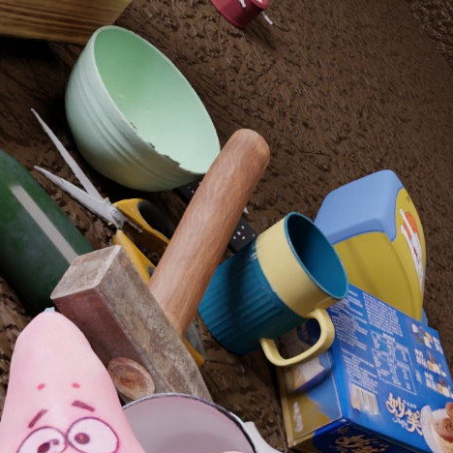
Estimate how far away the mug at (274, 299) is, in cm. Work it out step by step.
Opposite edges: (214, 339), (334, 248)
Physical span across the view ≈ 12.6 cm
Span in the image = √((334 − 214)² + (339 − 248)²) = 151 px
Focal length ≈ 890 px
Distance from the camera = focal length × physical span / span in the image = 890 × 12.6 / 151 = 74.3 cm
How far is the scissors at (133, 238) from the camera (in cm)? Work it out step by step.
Opposite edges: (31, 110), (202, 364)
Physical span across the view ≈ 22.7 cm
Span in the image = √((202 − 31)² + (364 − 110)²) = 306 px
Distance from the camera = focal length × physical span / span in the image = 890 × 22.7 / 306 = 66.0 cm
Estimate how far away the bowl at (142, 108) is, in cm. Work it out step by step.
Opposite edges: (73, 67), (208, 169)
Physical span across the view ≈ 14.4 cm
Span in the image = √((208 − 73)² + (169 − 67)²) = 169 px
Distance from the camera = focal length × physical span / span in the image = 890 × 14.4 / 169 = 75.8 cm
